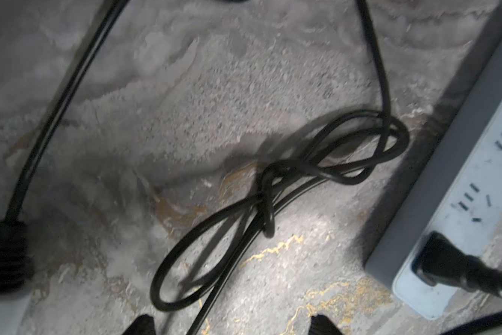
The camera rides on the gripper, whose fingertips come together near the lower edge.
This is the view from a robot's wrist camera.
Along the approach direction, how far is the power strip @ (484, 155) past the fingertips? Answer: Something like 0.081 metres.
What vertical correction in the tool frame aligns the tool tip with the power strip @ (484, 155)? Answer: Shift 0.035 metres up.
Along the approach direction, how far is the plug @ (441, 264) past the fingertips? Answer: Something like 0.043 metres.
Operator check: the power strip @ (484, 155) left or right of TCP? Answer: Easy: right.
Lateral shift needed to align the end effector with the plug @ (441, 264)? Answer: Probably 0.114 metres to the right.
